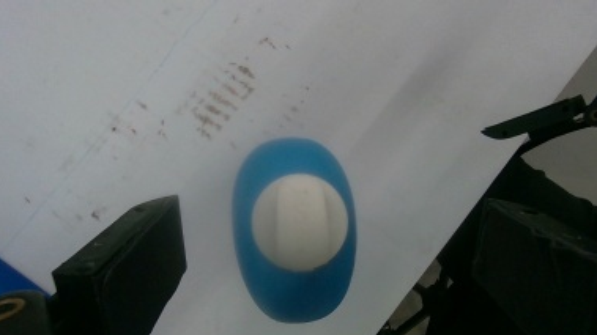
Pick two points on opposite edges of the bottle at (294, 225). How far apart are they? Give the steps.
Actual span: about 7.6 cm
Edges: (294, 139), (294, 321)
Apparent span = 321 - 139 = 182 px
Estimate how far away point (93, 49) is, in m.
0.295
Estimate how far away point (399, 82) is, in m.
0.310
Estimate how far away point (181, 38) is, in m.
0.300
